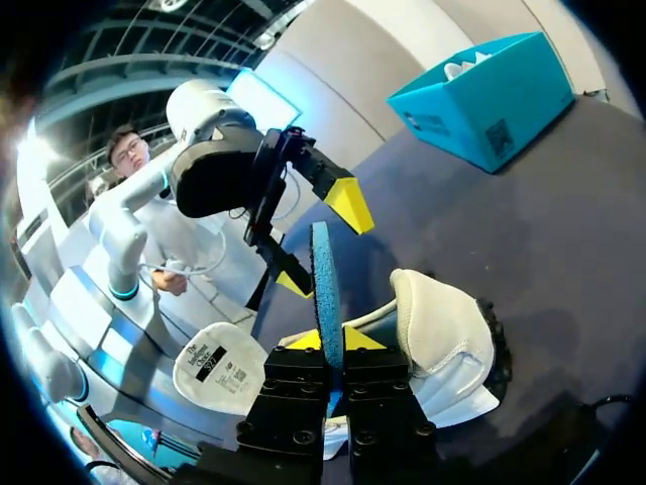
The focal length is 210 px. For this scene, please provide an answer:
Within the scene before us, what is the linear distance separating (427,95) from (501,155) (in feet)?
0.44

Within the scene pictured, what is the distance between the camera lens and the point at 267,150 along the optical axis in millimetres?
151

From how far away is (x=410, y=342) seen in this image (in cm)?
7.6

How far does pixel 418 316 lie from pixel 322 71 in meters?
1.89

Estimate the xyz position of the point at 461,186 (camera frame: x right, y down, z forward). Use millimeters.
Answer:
(185, -92, 267)

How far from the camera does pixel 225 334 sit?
134 mm

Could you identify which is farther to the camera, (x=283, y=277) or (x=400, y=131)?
(x=400, y=131)

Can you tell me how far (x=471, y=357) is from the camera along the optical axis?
2.95 inches

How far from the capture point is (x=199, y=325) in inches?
74.40

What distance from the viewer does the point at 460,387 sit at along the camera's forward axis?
78 millimetres

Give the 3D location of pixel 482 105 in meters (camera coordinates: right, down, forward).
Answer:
(0.181, -0.177, 0.172)

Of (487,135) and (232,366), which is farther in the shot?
(487,135)

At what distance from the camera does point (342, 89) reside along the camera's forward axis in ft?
4.51

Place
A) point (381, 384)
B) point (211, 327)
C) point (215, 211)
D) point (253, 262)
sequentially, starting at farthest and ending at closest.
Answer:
point (253, 262)
point (215, 211)
point (211, 327)
point (381, 384)

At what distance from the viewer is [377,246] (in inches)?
13.57

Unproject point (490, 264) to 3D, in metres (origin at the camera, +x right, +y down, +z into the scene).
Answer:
(0.150, 0.015, 0.170)

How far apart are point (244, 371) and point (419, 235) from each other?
262 mm

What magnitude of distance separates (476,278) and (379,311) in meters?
0.12

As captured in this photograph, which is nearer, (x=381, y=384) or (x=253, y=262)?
(x=381, y=384)

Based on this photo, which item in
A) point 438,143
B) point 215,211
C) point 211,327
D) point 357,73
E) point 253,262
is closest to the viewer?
point 211,327

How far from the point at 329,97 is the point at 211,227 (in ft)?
4.73

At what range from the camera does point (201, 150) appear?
0.423 ft

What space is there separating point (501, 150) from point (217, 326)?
0.37m
